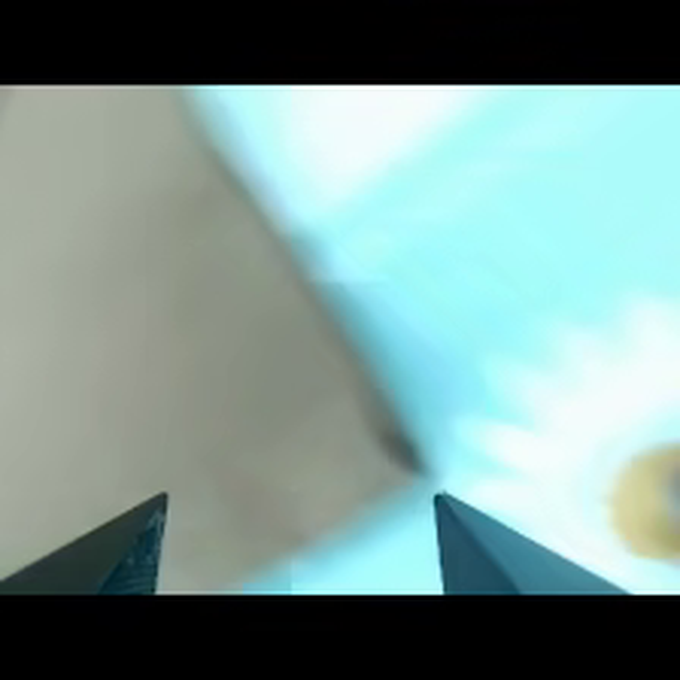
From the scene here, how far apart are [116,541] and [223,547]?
170 mm

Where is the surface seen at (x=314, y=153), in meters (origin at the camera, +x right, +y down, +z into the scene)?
(0.007, -0.080, 0.249)

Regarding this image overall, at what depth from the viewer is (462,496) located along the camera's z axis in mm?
243

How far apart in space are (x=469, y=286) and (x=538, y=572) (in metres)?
0.11

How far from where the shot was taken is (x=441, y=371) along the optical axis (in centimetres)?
23.8

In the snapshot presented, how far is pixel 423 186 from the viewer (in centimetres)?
22.7

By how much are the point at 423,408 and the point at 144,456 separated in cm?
15.5

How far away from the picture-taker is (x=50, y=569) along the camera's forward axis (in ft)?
0.46

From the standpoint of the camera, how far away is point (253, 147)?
0.27m

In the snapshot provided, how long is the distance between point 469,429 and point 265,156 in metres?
0.13

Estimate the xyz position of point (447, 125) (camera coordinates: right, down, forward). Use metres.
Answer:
(0.048, -0.079, 0.218)

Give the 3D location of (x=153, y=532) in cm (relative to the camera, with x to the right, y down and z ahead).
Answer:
(-3.6, 3.9, 17.6)

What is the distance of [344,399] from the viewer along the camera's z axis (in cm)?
26.4

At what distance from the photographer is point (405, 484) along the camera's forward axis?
10.10 inches

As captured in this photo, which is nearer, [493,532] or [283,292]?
[493,532]

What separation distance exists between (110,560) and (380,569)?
148 mm

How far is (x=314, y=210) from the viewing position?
0.25m

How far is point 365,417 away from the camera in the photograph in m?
0.26

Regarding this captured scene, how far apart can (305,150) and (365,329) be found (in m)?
0.07

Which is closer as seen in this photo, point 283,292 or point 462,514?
point 462,514
